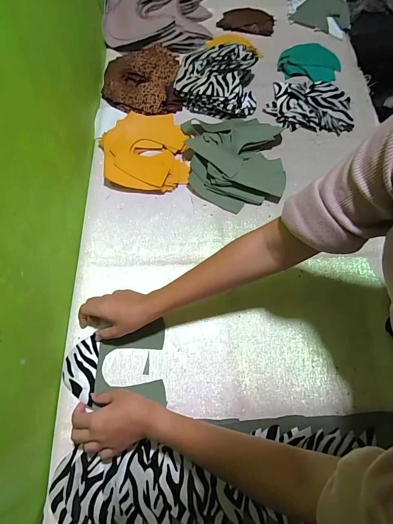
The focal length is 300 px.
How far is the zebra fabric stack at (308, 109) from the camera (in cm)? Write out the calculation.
Opposite edges: (262, 109), (353, 118)
Physical size ≈ 19.9 cm
Apparent size = sqrt((353 - 262)^2 + (118 - 109)^2) = 91 px
Depth = focal length * physical size / apparent size = 300 * 19.9 / 91 = 65.6 cm
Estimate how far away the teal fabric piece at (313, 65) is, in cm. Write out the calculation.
Opposite edges: (278, 58), (341, 66)
Physical size ≈ 15.2 cm
Apparent size = sqrt((341 - 278)^2 + (66 - 58)^2) = 64 px
Depth = focal length * physical size / apparent size = 300 * 15.2 / 64 = 71.2 cm
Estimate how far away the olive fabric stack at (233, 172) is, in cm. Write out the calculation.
Opposite edges: (188, 176), (286, 175)
Physical size ≈ 19.7 cm
Apparent size = sqrt((286 - 188)^2 + (176 - 175)^2) = 98 px
Depth = focal length * physical size / apparent size = 300 * 19.7 / 98 = 60.3 cm
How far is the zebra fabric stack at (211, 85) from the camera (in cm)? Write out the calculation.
Opposite edges: (174, 80), (251, 80)
Physical size ≈ 16.8 cm
Apparent size = 251 - 174 = 77 px
Depth = focal length * physical size / apparent size = 300 * 16.8 / 77 = 65.5 cm
